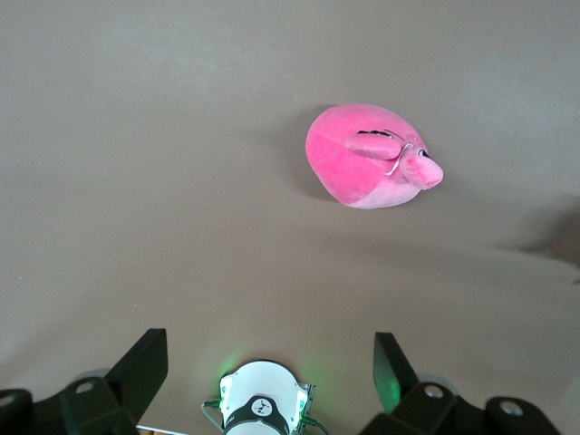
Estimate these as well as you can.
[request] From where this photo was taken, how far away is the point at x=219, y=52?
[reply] 0.552 m, roughly.
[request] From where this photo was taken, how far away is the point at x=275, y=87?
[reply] 0.562 m, roughly.
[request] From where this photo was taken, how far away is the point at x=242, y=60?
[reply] 0.554 m, roughly.
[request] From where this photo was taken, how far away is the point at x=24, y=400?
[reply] 0.099 m, roughly.
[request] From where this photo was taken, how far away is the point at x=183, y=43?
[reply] 0.552 m, roughly.
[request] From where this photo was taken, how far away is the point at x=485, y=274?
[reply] 0.632 m, roughly.
